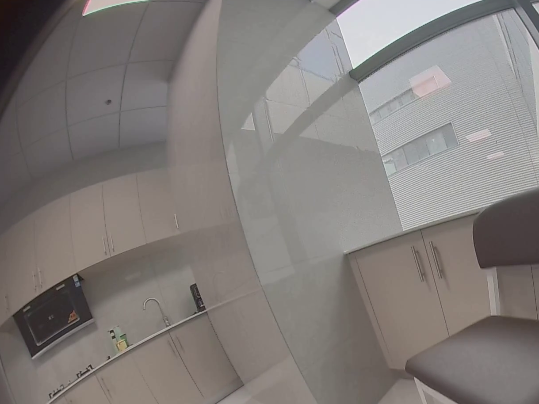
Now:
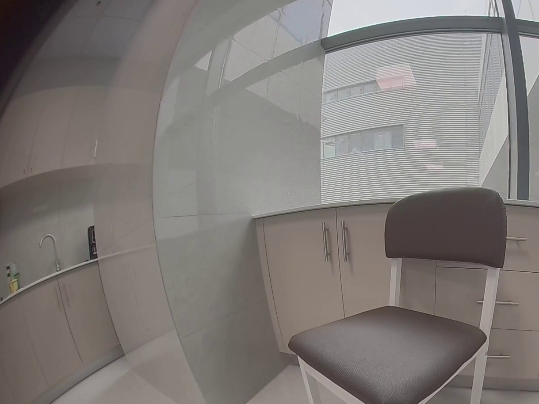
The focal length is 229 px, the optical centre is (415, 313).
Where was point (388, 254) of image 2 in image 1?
[482, 265]
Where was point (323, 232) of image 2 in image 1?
[413, 255]
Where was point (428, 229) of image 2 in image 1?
[518, 234]
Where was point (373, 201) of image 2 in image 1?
[454, 214]
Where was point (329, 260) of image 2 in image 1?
[424, 280]
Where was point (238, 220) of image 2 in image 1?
[331, 258]
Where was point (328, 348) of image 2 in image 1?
[446, 370]
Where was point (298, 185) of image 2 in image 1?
[377, 213]
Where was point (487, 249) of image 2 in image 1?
out of view
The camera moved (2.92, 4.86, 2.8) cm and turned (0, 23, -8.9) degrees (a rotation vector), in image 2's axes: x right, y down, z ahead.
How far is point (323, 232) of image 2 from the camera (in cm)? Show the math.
Same point in image 1: (413, 255)
Lens distortion: too large to triangulate
Estimated depth ≈ 80.6 cm
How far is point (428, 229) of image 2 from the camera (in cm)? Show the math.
Same point in image 1: (518, 234)
Lens distortion: too large to triangulate
Estimated depth ≈ 62.7 cm
